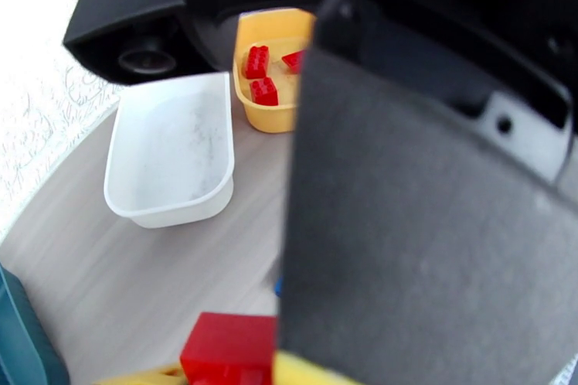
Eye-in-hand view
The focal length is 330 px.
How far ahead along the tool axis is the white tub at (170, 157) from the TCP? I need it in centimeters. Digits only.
34.6
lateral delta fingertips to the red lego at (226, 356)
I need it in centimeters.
left 2.1
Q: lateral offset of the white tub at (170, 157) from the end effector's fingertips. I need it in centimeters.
left 19.4
